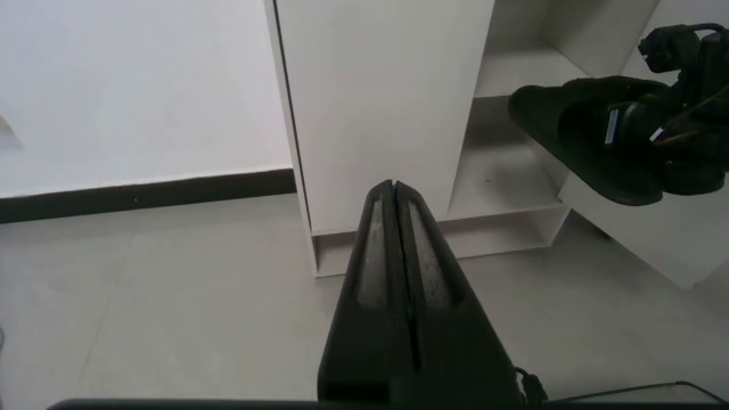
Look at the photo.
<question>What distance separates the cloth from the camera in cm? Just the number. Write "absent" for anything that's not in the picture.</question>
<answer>absent</answer>
<question>Tell me the distance between the camera and the spot at x=346, y=214. (in cm) Just the number.</question>
<answer>47.2</answer>
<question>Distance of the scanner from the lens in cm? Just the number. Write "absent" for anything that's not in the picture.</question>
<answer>absent</answer>
<question>For this image, determine the depth of the black slippers. (in cm) Just the number. Write "absent" for anything that's not in the picture.</question>
<answer>29.3</answer>
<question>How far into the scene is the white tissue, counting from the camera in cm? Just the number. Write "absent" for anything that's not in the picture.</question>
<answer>absent</answer>
